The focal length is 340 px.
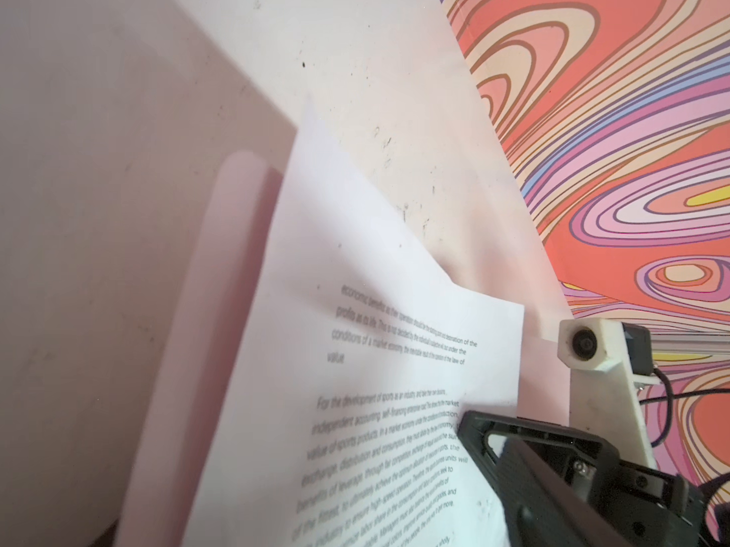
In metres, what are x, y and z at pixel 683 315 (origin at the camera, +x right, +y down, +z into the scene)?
(0.648, 0.079, 0.711)

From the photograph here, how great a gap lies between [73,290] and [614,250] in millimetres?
707

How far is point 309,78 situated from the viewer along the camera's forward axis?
14.8 centimetres

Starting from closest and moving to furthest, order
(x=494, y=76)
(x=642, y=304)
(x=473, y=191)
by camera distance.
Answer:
(x=473, y=191), (x=494, y=76), (x=642, y=304)

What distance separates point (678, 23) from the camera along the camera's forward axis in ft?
1.014

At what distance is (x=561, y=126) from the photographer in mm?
410

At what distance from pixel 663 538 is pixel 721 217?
1.675 ft

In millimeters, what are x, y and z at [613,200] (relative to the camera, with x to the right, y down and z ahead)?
(353, -98, 494)

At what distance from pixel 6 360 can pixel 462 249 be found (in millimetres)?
256

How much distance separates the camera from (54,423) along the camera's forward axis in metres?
0.074

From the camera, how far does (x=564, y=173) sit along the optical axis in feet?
1.535

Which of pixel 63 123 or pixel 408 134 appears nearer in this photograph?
pixel 63 123

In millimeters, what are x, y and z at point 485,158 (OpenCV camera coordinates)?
(121, -109, 344)

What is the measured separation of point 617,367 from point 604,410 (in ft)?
0.091

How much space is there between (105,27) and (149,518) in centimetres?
11.3

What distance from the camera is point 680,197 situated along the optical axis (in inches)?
18.48

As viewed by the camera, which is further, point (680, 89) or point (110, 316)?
point (680, 89)

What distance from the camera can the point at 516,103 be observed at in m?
0.396

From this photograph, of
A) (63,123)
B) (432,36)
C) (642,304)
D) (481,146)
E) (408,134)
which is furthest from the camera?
(642,304)

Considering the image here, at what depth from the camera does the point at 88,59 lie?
84mm

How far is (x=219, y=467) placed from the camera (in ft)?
0.283

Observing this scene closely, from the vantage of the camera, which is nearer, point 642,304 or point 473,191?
point 473,191

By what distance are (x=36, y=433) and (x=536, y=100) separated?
467 millimetres
